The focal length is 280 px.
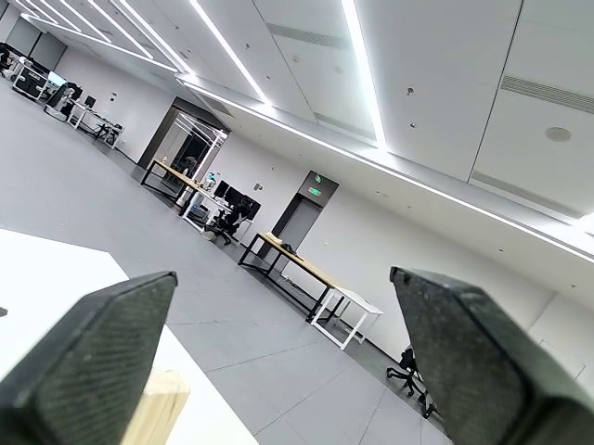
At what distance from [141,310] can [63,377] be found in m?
0.025

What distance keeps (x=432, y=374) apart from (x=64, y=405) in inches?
3.30

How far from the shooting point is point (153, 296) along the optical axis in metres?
0.084

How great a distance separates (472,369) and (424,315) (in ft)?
0.062

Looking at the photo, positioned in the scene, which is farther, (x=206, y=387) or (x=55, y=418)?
(x=206, y=387)

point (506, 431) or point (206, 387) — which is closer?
point (506, 431)

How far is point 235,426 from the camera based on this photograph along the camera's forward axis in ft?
1.418

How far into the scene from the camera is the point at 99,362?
62 mm

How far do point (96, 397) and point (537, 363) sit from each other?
3.52 inches

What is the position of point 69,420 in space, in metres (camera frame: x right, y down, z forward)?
(-0.044, 0.035, 0.054)

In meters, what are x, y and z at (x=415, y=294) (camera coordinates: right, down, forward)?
(0.036, 0.015, 0.084)

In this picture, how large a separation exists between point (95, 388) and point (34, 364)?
0.014 meters

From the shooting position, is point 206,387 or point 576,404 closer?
point 576,404

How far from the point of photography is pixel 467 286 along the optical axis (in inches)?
2.70

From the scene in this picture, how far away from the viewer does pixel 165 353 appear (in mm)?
484

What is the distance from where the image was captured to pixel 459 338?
6.5 centimetres

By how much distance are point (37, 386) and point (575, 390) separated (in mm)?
93

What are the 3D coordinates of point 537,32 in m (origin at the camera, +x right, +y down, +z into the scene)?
(1.333, -1.152, 1.507)

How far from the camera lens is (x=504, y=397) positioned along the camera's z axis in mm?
54

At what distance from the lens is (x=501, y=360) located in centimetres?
5.5

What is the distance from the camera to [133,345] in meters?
0.073
